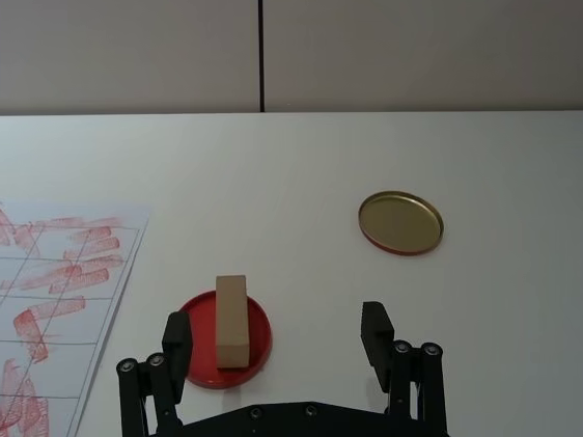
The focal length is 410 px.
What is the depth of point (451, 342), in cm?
26.4
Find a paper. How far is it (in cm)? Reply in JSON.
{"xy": [27, 306], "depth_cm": 27.5}
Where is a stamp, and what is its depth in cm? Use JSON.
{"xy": [232, 322], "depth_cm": 22.3}
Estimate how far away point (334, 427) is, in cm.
10.5
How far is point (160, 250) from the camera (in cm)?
30.9
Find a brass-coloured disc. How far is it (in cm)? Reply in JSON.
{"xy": [400, 223], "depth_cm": 32.8}
